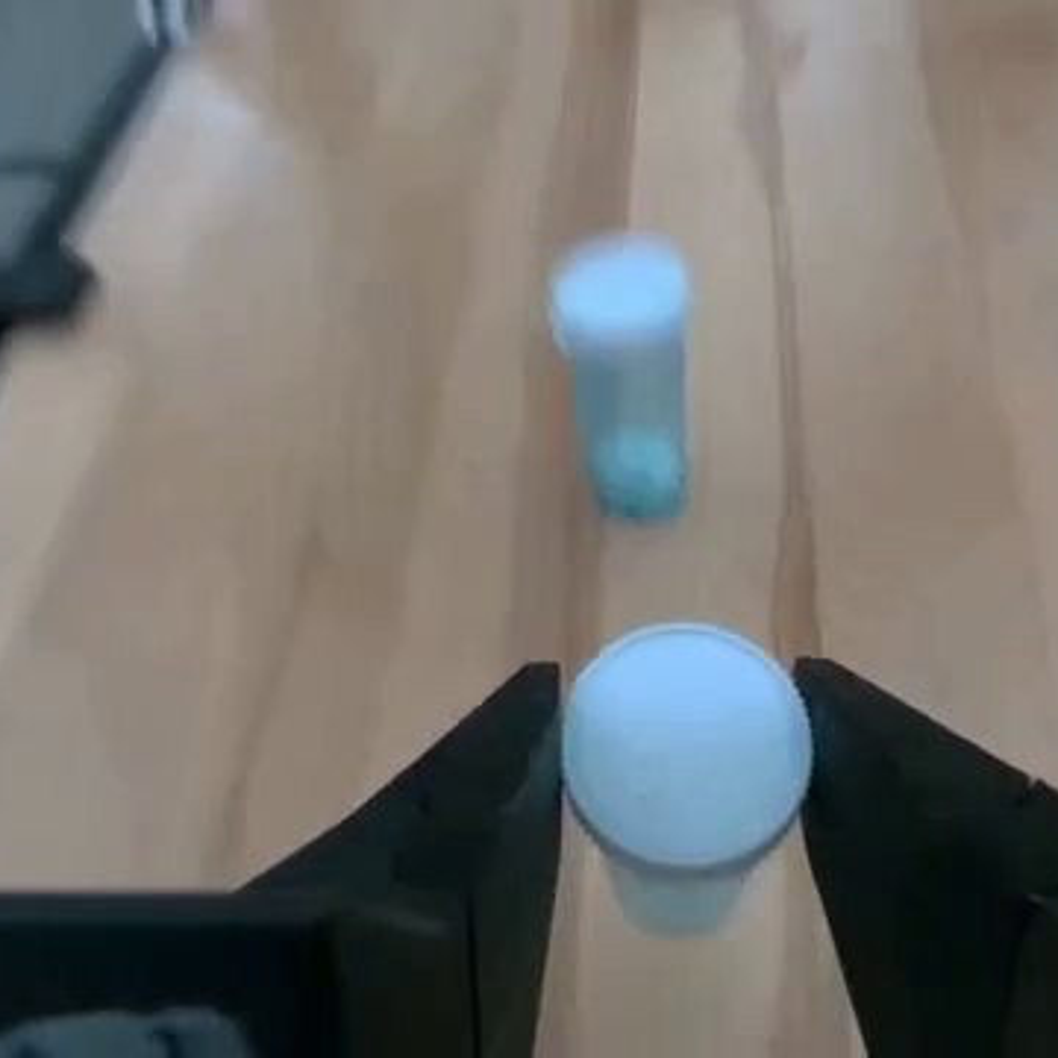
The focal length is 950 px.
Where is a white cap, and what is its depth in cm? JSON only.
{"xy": [618, 289], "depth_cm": 17.9}
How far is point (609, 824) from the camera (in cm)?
9.1
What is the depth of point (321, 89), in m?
0.347
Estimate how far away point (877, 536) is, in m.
0.215
